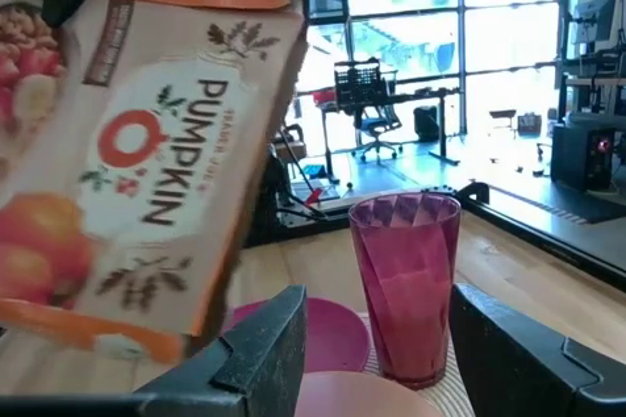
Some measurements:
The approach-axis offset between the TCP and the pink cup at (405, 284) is 210 mm.
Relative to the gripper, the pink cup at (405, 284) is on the right.
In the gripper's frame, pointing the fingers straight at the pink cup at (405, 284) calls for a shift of 34 mm to the right and 98 mm down.
